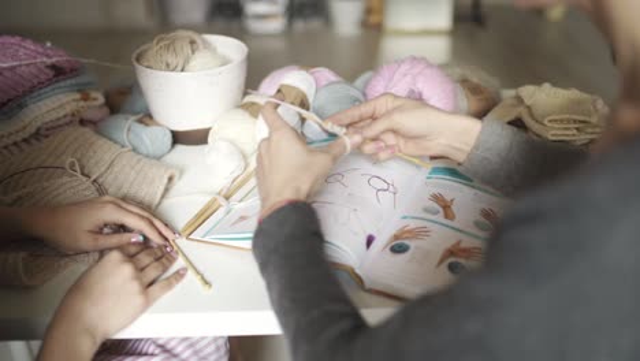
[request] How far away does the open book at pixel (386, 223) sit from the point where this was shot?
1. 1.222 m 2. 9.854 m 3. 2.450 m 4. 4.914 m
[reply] 1
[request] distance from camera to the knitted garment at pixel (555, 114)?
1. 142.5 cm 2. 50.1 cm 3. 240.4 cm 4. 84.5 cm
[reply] 1
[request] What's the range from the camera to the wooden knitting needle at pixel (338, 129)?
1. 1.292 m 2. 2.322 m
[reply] 1
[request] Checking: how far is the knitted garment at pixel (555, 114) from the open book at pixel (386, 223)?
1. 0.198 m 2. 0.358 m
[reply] 2
